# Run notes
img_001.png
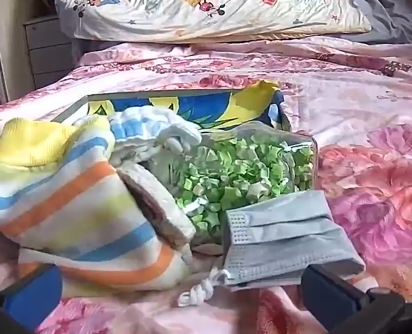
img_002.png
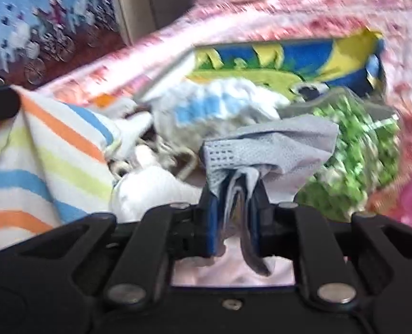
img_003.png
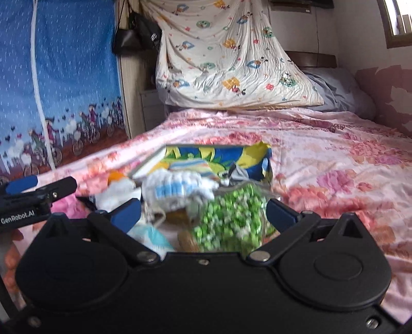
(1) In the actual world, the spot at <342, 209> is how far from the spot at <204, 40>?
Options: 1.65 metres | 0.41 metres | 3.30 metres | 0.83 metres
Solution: 1.65 metres
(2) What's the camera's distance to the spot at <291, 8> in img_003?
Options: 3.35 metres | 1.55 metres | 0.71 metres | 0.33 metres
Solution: 1.55 metres
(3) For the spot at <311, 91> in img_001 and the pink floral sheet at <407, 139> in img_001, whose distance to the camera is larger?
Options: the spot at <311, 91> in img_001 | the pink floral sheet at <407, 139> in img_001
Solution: the spot at <311, 91> in img_001
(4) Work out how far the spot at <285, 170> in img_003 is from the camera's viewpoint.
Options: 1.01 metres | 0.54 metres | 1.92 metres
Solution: 0.54 metres
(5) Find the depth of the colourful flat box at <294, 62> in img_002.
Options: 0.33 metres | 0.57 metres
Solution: 0.57 metres
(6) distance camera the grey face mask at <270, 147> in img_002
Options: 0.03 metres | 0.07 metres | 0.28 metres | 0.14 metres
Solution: 0.14 metres
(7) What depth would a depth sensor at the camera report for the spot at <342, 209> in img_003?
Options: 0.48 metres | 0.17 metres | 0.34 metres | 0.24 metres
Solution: 0.34 metres
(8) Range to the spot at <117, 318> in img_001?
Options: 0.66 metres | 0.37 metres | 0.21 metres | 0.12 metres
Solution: 0.21 metres
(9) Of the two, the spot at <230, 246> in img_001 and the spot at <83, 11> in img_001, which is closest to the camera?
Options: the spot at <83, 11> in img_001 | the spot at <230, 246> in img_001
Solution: the spot at <230, 246> in img_001
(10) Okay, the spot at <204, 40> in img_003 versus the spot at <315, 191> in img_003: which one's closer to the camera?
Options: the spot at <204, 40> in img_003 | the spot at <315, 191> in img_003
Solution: the spot at <315, 191> in img_003
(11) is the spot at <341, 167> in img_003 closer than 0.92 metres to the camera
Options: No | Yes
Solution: Yes
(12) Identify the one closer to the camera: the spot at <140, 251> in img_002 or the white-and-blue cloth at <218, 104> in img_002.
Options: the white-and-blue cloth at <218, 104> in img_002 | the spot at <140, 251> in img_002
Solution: the spot at <140, 251> in img_002
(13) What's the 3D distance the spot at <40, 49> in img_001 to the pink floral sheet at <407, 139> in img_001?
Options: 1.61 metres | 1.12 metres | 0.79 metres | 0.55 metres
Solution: 1.61 metres
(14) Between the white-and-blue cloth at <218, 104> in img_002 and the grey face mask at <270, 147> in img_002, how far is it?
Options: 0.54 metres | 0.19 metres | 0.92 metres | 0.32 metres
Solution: 0.19 metres
